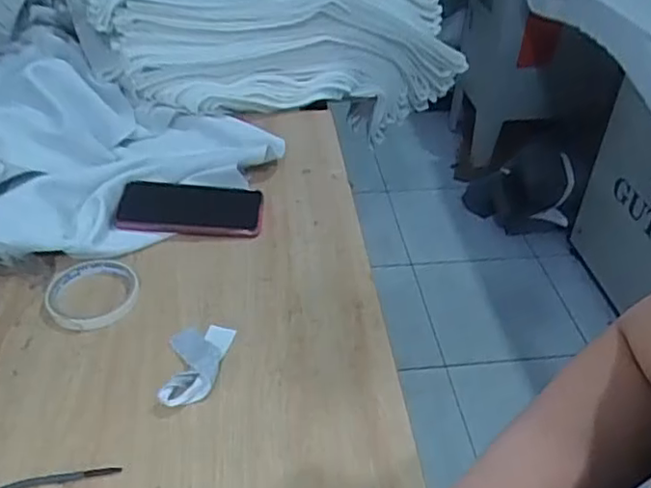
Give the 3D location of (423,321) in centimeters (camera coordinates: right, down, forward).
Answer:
(26.9, 21.2, 170.0)

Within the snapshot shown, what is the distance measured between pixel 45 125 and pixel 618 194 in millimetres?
1357

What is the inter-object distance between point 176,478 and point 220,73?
59.5 cm

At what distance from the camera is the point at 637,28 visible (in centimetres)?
123.3

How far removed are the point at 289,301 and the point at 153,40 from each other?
18.42 inches

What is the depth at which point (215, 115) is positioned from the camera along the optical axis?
0.913m

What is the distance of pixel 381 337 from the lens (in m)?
0.600

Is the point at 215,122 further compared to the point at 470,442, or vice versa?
the point at 470,442

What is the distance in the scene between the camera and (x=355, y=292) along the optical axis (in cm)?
63.7

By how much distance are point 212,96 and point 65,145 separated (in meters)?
0.216

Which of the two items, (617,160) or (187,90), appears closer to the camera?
(187,90)

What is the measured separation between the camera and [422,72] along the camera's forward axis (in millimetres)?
1025

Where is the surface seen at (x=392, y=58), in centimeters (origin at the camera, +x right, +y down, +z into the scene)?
(10.5, -29.1, 97.8)

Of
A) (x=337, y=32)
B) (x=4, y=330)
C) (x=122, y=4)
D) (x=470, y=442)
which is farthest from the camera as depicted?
(x=470, y=442)

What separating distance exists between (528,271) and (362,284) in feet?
4.455

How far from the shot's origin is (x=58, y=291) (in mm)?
639

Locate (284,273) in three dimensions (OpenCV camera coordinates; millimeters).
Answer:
(-44, 31, 669)

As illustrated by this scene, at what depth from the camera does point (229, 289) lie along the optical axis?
25.68 inches

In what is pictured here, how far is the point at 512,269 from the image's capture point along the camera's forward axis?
187.8 cm

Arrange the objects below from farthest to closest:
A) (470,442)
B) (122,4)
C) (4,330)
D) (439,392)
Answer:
(439,392) → (470,442) → (122,4) → (4,330)

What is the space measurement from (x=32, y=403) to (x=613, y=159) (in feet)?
4.896

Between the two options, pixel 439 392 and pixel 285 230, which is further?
pixel 439 392

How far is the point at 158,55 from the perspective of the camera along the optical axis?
87.5cm
